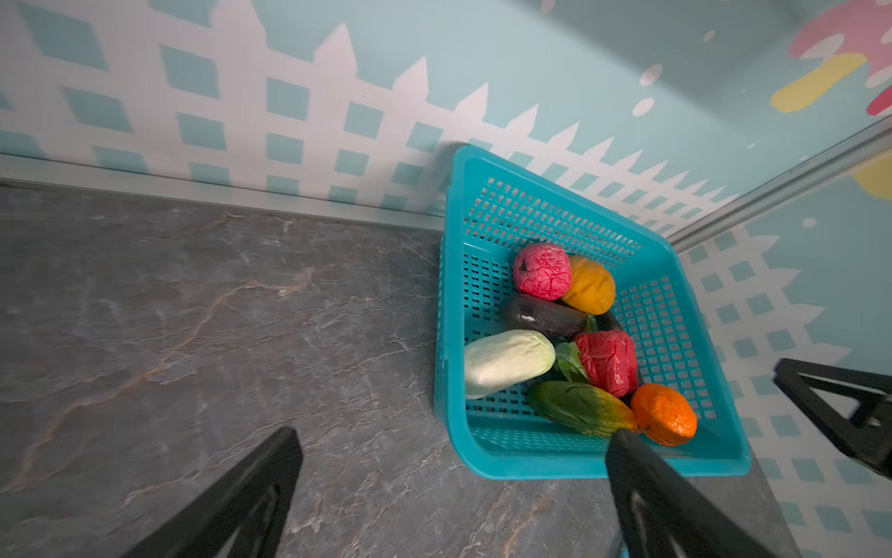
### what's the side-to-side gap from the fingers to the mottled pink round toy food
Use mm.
right: 112

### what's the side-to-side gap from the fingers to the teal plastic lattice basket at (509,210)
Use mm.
right: 71

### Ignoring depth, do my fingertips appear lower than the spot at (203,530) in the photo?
no

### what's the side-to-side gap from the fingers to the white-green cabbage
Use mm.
right: 56

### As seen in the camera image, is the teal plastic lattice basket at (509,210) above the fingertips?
yes

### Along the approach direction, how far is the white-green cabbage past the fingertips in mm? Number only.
162

